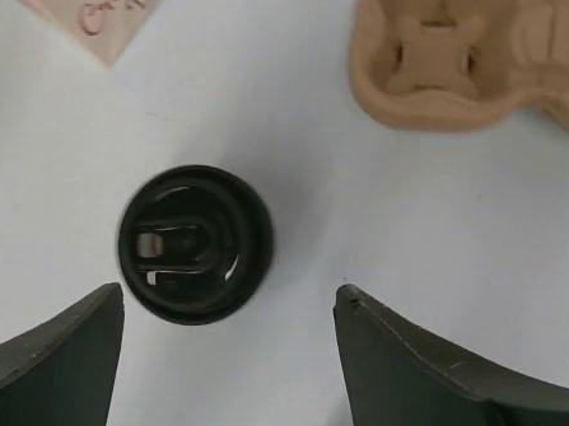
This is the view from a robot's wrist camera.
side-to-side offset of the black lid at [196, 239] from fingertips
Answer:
The sideways correction needed to align the end effector with the black lid at [196, 239] is 0.018 m left.
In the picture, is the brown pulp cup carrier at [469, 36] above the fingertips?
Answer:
Yes.
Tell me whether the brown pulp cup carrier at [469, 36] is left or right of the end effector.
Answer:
To line up with the brown pulp cup carrier at [469, 36], the gripper must shift right.
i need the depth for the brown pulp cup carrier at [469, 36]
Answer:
From the viewpoint of this photo, the brown pulp cup carrier at [469, 36] is 0.319 m away.
